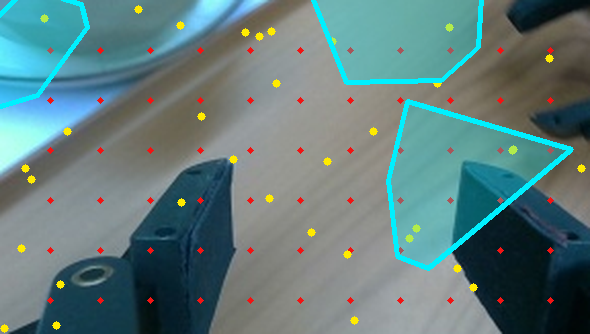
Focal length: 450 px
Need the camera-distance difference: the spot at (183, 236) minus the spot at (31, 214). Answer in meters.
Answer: -0.098m.
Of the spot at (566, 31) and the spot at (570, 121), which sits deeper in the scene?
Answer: The spot at (566, 31).
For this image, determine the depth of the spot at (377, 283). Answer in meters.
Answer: 0.183m.
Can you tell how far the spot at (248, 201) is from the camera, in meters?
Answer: 0.187m.
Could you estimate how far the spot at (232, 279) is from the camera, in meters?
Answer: 0.174m.
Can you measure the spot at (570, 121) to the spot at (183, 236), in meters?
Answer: 0.176m.
